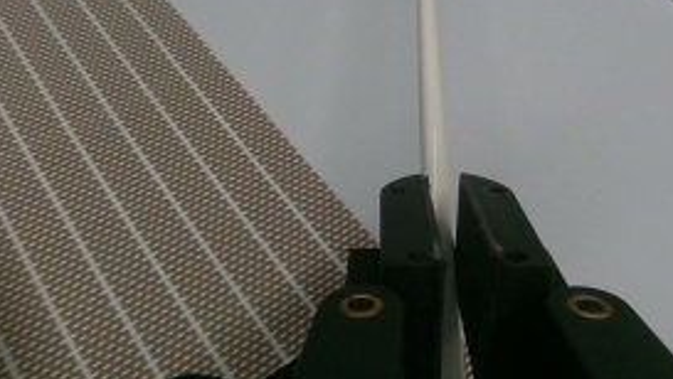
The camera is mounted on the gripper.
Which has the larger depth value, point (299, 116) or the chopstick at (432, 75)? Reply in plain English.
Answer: Comparing the chopstick at (432, 75) and point (299, 116), the more distant object is point (299, 116).
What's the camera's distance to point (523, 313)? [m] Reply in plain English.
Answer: The distance between the camera and point (523, 313) comes out to 0.073 m.
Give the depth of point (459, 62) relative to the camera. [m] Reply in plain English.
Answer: Point (459, 62) is at a depth of 0.185 m.
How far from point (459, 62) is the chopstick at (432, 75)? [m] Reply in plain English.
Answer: The distance of the chopstick at (432, 75) from point (459, 62) is about 0.057 m.
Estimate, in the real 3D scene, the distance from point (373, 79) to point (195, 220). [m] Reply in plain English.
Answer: In the real scene, point (373, 79) and point (195, 220) are separated by 0.074 m, point to point.
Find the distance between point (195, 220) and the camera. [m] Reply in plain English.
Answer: Point (195, 220) lies at roughly 0.155 m from the camera.
